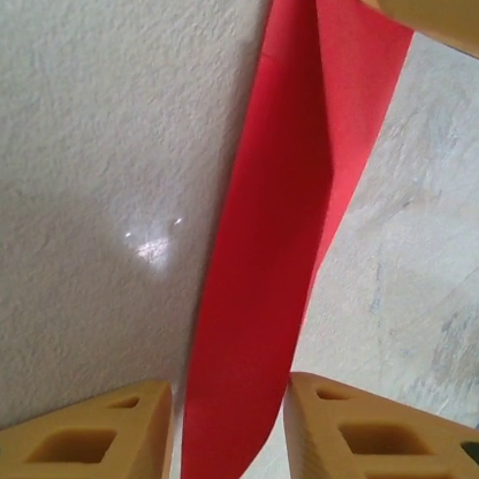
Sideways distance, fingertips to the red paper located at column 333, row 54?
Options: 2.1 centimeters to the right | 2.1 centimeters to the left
2.1 centimeters to the right

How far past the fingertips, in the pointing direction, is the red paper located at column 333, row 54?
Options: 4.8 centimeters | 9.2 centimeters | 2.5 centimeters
2.5 centimeters

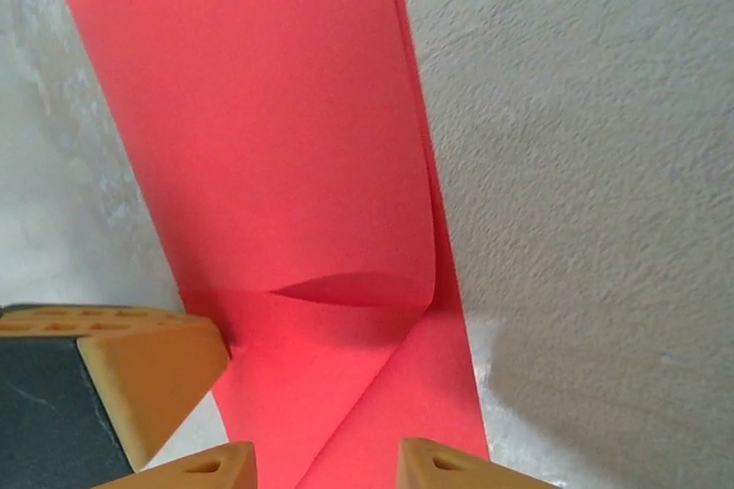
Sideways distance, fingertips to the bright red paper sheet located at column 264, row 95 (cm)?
1.4 centimeters to the left.

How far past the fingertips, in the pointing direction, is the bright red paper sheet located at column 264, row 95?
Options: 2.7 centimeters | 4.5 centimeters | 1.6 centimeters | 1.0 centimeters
4.5 centimeters

